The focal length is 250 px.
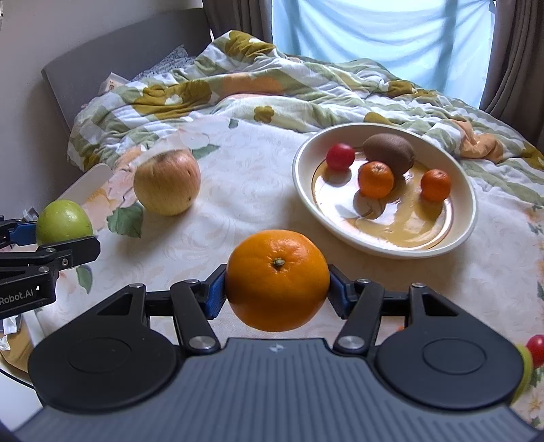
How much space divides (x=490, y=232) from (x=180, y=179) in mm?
327

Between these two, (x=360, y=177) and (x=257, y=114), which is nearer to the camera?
(x=360, y=177)

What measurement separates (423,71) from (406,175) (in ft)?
4.056

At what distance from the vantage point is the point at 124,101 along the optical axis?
30.27 inches

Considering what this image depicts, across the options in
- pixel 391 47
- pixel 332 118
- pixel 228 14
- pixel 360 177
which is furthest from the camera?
pixel 228 14

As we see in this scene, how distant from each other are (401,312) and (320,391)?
0.058 metres

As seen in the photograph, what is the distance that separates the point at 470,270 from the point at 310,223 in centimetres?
16.3

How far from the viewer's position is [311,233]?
223 millimetres

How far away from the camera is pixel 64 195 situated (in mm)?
234

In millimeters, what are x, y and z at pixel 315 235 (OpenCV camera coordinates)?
(35, 22, 222)

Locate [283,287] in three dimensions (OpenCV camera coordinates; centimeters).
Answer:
(0.3, 3.2, 10.3)

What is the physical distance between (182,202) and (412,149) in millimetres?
243

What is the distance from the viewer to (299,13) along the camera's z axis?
1162 mm

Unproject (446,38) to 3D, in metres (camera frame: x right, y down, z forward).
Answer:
(0.870, -0.880, 0.838)

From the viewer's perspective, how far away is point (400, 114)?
74.2 cm

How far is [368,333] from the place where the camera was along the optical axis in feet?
0.199

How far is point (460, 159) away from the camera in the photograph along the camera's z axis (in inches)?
22.83

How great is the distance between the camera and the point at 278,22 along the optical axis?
4.029ft

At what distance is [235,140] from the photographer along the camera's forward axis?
340mm

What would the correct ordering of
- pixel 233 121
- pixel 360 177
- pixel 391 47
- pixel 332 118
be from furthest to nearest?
1. pixel 391 47
2. pixel 332 118
3. pixel 233 121
4. pixel 360 177

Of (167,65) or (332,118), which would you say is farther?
(167,65)

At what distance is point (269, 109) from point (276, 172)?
0.489 meters

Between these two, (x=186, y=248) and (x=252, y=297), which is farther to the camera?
(x=186, y=248)
